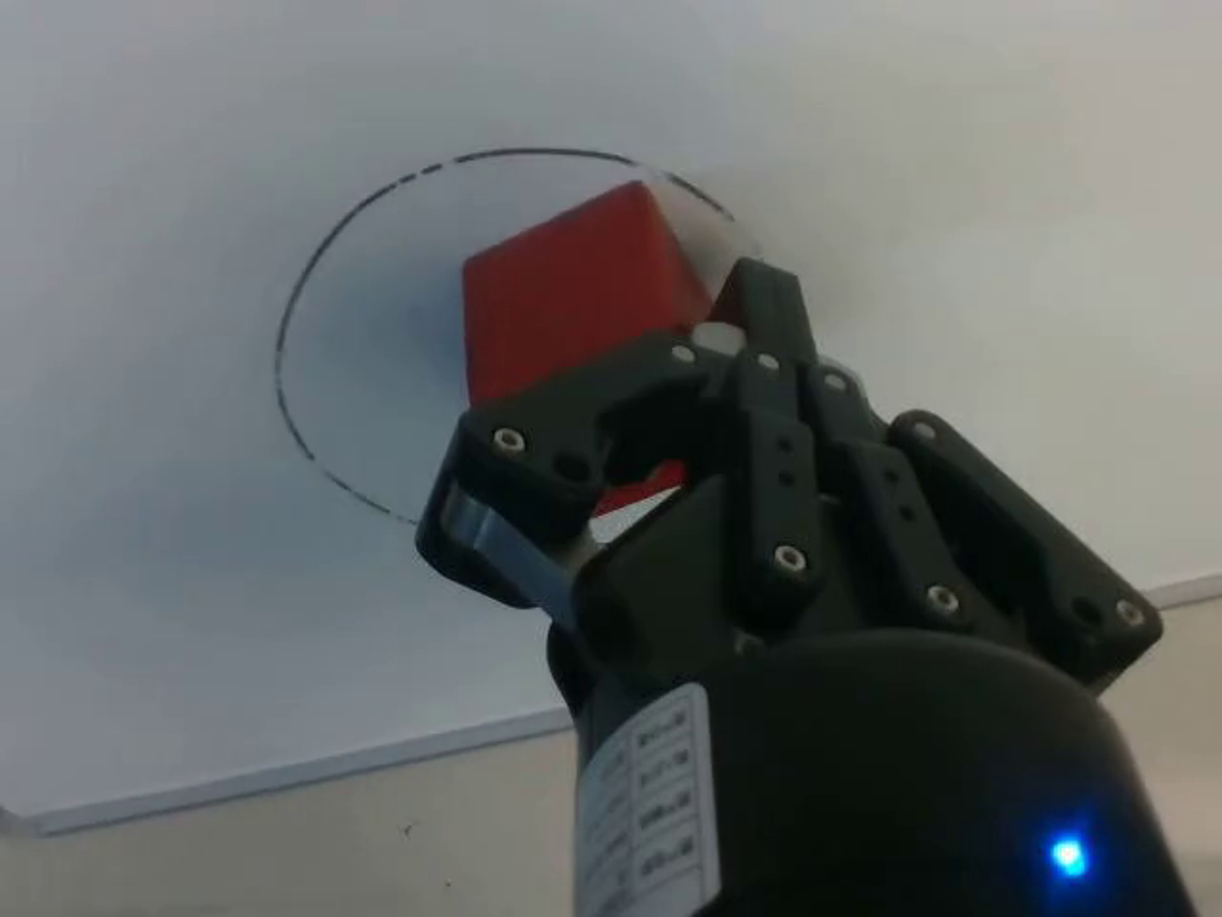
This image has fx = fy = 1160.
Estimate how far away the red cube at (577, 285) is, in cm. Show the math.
True span: about 5.2 cm
Edge pixels: (466, 326), (680, 248)
Span in pixels = sqrt((680 - 466)^2 + (326 - 248)^2) = 228 px
Depth = focal length * true span / span in pixels = 1160 * 5.2 / 228 = 26.5 cm
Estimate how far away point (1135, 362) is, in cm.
33.7
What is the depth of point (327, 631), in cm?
40.1
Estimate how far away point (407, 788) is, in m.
0.509
